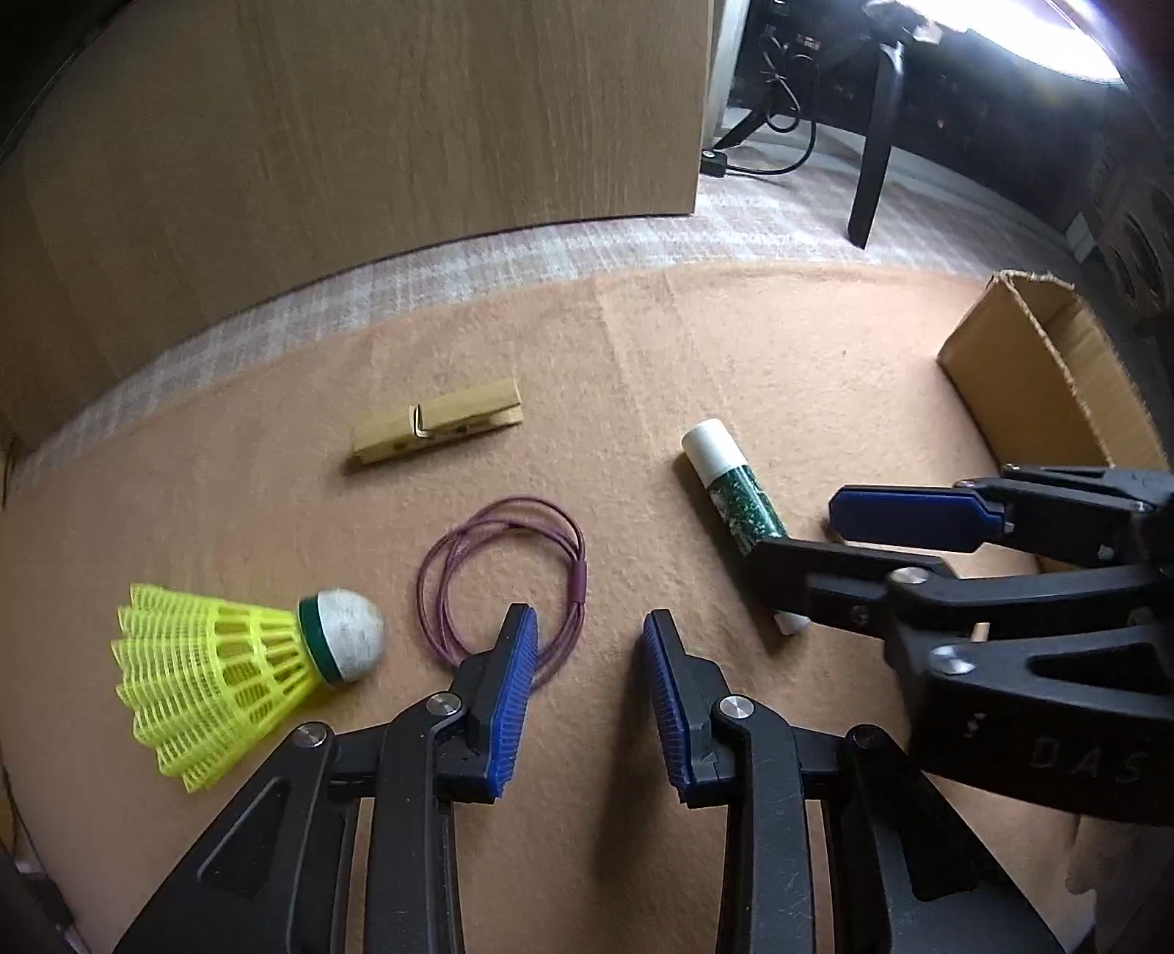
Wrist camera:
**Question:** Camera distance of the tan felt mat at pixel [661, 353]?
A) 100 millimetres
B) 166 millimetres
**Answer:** B) 166 millimetres

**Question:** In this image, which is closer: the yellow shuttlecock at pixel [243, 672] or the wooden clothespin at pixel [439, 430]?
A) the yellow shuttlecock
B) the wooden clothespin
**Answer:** A) the yellow shuttlecock

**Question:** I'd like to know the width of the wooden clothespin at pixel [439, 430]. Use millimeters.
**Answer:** 16 millimetres

